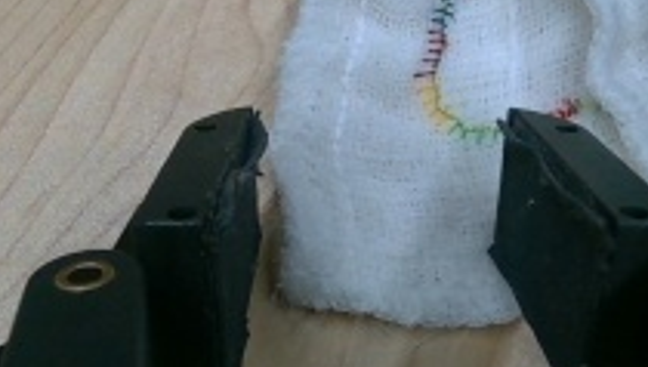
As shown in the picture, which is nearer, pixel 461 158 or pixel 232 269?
pixel 232 269

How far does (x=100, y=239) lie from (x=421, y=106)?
56mm

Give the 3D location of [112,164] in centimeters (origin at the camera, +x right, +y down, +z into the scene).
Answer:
(-3.6, -0.3, 11.4)

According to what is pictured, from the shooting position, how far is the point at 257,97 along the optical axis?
0.120 m

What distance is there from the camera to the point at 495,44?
0.376ft

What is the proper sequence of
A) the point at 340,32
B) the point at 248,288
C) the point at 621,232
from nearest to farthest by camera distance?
the point at 621,232
the point at 248,288
the point at 340,32

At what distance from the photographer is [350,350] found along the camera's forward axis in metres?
0.102

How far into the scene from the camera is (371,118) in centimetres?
10.8

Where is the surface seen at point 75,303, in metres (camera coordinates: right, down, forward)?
(-0.024, 0.012, 0.065)

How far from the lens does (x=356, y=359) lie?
0.332ft

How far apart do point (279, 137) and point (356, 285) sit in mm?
26

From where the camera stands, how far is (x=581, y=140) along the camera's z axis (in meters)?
0.082

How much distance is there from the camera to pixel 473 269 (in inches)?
4.10

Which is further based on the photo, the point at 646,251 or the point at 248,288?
the point at 248,288

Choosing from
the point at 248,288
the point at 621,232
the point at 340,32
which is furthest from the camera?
the point at 340,32

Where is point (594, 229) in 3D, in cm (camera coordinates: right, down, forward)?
(2.8, 0.5, 6.9)

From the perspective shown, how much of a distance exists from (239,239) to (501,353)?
1.82 inches

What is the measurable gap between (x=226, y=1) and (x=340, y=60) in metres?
0.033

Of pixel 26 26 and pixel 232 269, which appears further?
pixel 26 26

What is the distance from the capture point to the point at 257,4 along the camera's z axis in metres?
0.129

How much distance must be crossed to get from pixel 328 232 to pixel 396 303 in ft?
0.051

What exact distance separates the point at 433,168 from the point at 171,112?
47mm

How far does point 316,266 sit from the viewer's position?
10.6 centimetres
